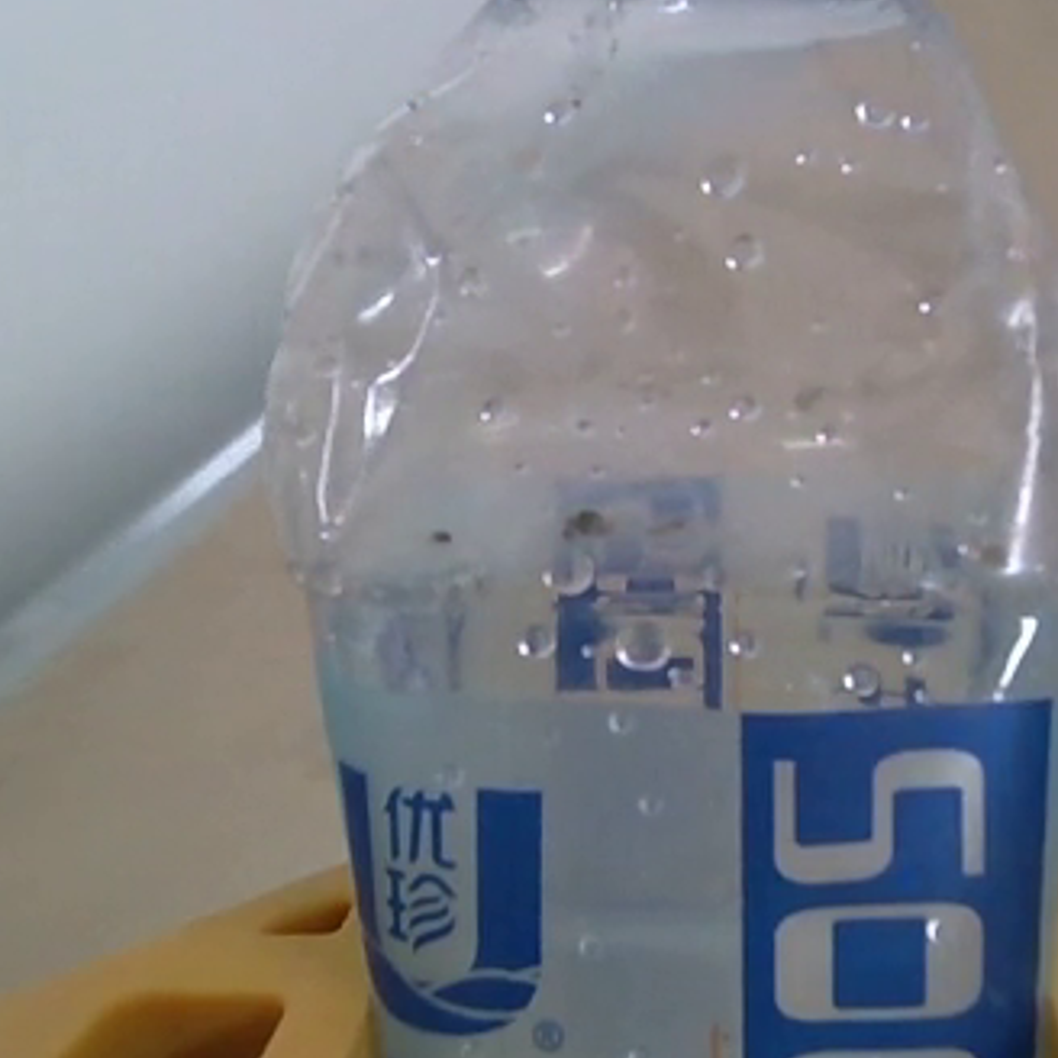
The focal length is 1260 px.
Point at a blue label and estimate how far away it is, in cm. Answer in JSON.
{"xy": [895, 824], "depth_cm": 6.4}
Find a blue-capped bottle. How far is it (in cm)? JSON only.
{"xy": [691, 469], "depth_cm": 6.8}
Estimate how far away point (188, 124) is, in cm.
60.0
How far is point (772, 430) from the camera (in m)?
0.069
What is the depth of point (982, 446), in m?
0.070
